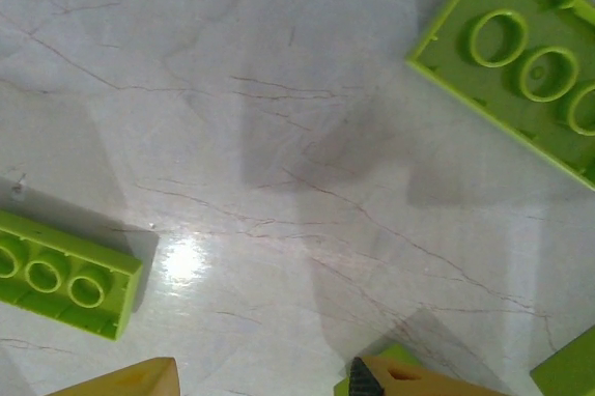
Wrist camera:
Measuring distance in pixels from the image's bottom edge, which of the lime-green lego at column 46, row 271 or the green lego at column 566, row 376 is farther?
The lime-green lego.
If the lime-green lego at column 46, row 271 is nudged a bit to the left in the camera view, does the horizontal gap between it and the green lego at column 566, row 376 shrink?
No.
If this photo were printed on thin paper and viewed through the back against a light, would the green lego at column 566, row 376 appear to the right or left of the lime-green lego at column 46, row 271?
Left.
